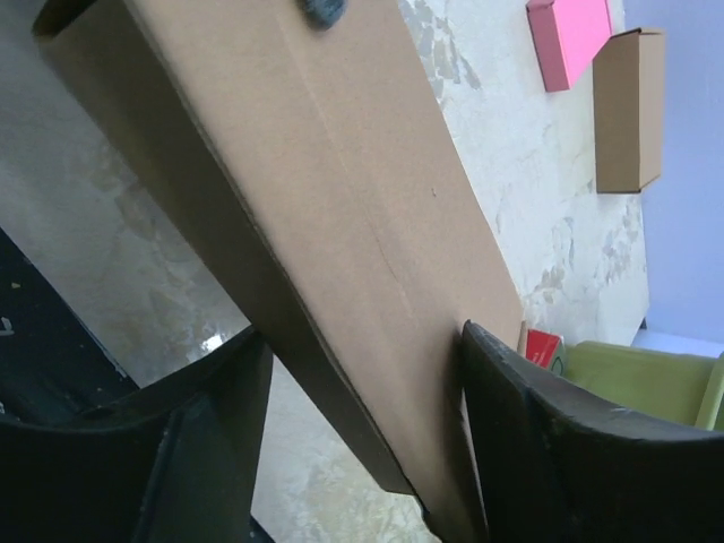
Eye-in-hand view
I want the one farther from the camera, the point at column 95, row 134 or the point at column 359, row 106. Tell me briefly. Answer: It's the point at column 95, row 134.
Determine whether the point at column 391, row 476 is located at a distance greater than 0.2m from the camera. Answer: nope
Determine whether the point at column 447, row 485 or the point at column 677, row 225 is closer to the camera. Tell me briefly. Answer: The point at column 447, row 485 is the nearer one.
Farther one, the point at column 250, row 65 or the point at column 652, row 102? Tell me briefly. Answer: The point at column 652, row 102 is further away.
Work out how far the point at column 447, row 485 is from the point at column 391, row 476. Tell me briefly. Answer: Around 0.017m, point to point.
